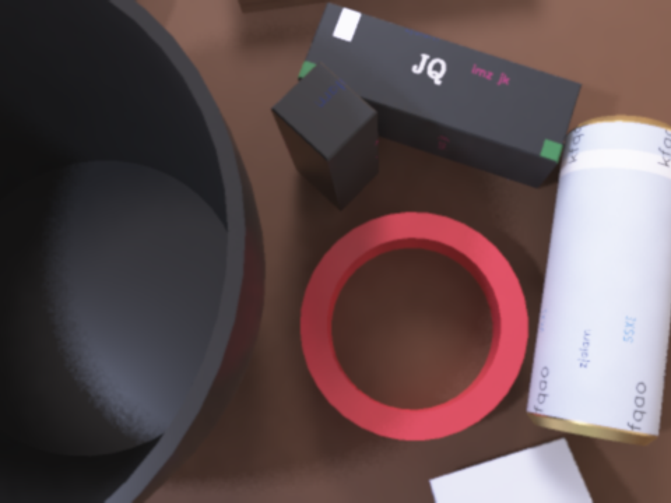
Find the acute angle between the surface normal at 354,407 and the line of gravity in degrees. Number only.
0
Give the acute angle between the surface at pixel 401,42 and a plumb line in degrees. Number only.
90
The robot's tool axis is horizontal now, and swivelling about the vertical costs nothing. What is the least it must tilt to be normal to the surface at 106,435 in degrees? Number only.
90
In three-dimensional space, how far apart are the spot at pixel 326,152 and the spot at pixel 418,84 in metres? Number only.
0.068
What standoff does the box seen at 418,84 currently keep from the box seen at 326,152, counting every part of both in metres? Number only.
0.005
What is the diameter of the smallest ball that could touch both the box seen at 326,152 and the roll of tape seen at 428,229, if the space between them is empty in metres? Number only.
0.016
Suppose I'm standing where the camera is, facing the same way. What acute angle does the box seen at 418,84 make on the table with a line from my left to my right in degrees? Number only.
20
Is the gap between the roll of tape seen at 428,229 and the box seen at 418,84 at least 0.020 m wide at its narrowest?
Yes
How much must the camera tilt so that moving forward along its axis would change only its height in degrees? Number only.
11
